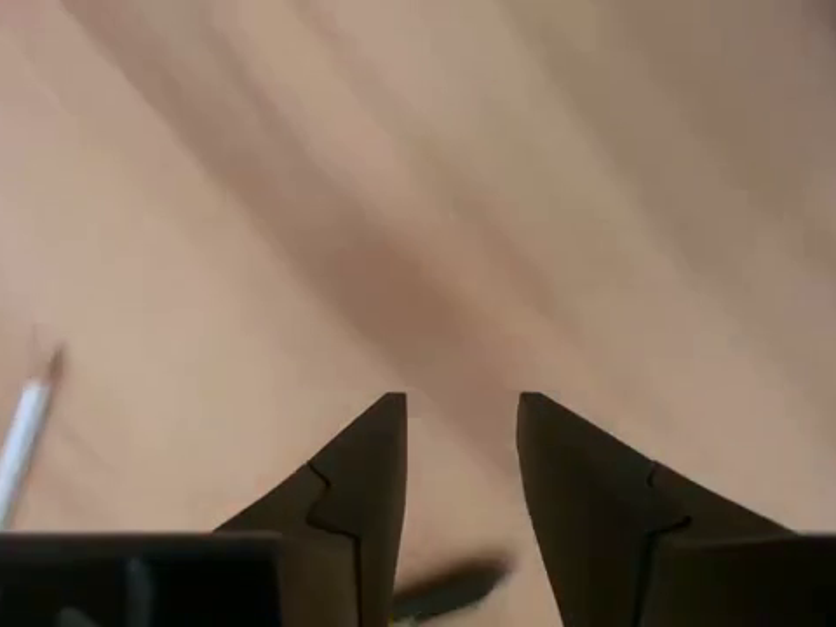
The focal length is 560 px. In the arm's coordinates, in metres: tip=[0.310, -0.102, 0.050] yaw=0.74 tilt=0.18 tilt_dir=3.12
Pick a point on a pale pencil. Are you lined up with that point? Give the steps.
Pale pencil: pixel (20, 441)
Spot straight below the gripper: (479, 337)
Error right in the picture ~ -0.153 m
Error up in the picture ~ -0.042 m
Picture right, in the arm's axes = (cos(yaw), sin(yaw)) = (cos(0.74), sin(0.74)) = (0.738, 0.674)
Picture up, in the arm's axes = (-sin(yaw), cos(yaw)) = (-0.674, 0.738)
Move = error right * picture right + error up * picture up = -0.153 * (0.738, 0.674) + (-0.042) * (-0.674, 0.738) = (-0.085, -0.134) m
New position = tip + move = (0.310, -0.102) + (-0.085, -0.134) = (0.225, -0.236) m
Length of the move = sqrt((-0.085)**2 + (-0.134)**2) = 0.159 m
Lined up (within 0.02 m)? 0.159 >= 0.02, so no
